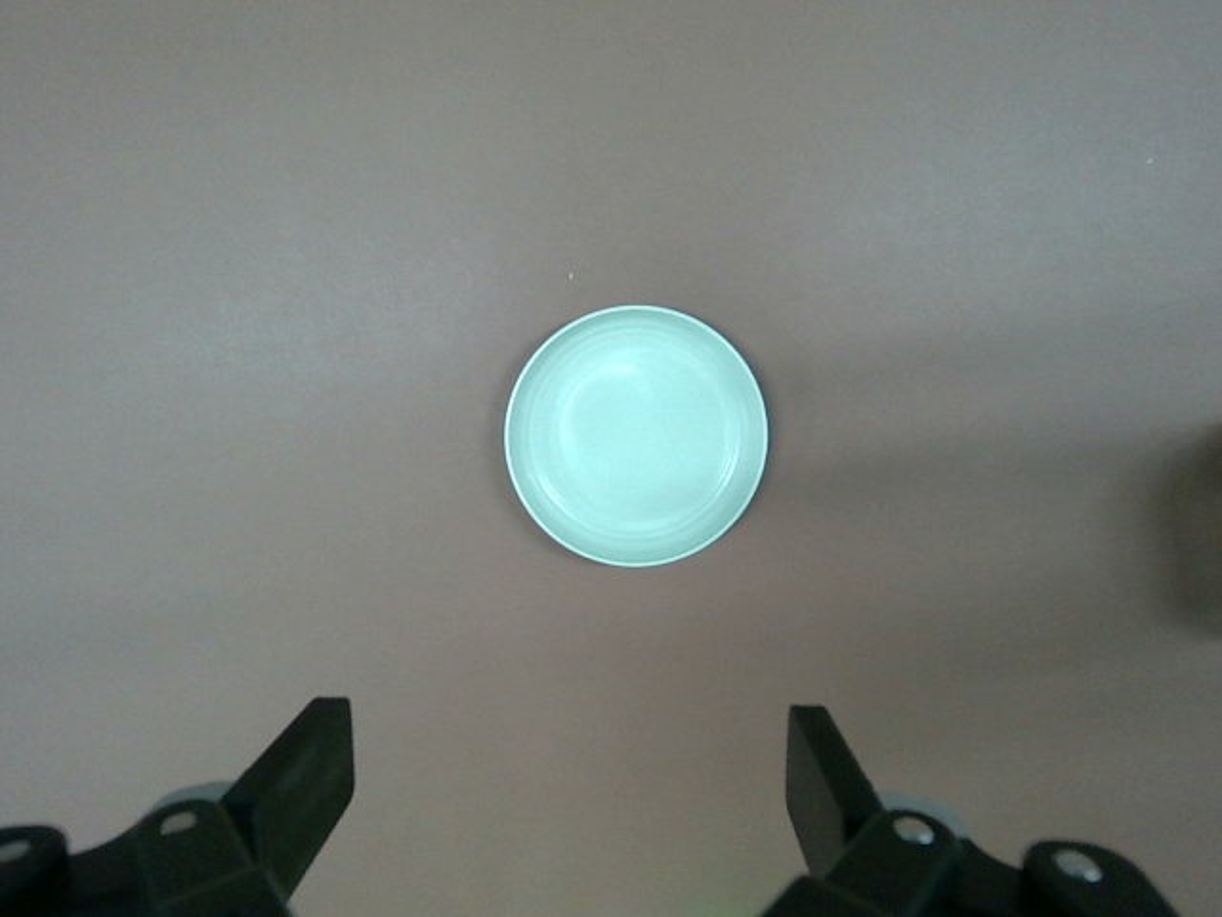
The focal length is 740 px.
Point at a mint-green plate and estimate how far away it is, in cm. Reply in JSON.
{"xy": [634, 421], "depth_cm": 54.2}
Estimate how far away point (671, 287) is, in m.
0.528
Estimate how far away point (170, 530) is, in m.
0.563
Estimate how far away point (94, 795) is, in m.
0.600
